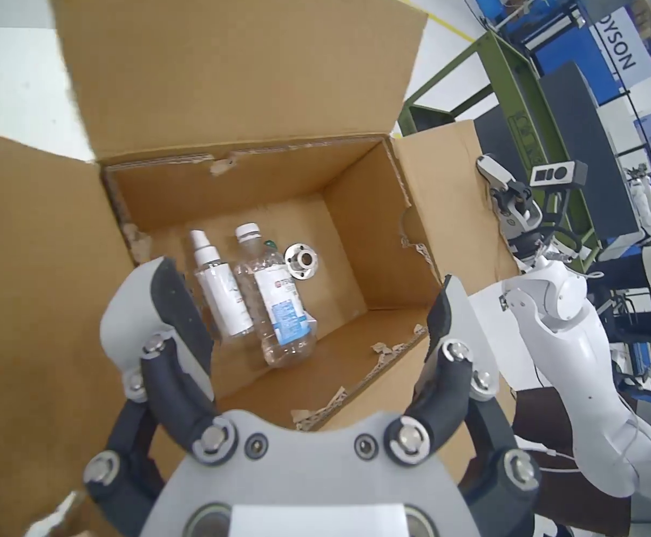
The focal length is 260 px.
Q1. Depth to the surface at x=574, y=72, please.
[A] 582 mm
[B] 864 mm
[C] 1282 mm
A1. B

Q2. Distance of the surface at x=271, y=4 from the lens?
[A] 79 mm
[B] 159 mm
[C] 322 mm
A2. B

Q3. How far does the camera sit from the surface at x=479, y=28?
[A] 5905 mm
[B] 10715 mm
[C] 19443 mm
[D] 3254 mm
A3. D

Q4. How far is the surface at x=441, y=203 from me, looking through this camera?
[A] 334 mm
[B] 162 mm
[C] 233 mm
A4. A

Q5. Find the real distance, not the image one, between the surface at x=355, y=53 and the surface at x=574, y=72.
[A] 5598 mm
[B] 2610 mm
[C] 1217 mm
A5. C

